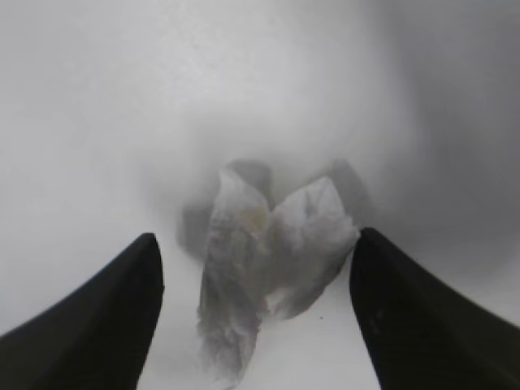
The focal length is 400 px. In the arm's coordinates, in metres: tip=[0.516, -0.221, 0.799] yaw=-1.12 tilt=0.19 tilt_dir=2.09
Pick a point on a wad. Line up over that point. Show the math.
Wad: pixel (267, 260)
Spot straight below the gripper: (257, 263)
Error right in the image ≈ 0.003 m
Error up in the image ≈ 0.001 m
Image right, in the arm's axes = (cos(yaw), sin(yaw)) = (cos(-1.12), sin(-1.12)) = (0.436, -0.900)
Image up, in the arm's axes = (-sin(yaw), cos(yaw)) = (0.900, 0.436)
Move = error right × image right + error up × image up = 0.003 × (0.436, -0.900) + 0.001 × (0.900, 0.436) = (0.002, -0.002) m
Goal = tip + move = (0.516, -0.221) + (0.002, -0.002) = (0.518, -0.223) m
Length of the move = √(0.002² + (-0.002)²) = 0.003 m
Lined up to begin with (within 0.02 m)? 0.003 < 0.02, so yes
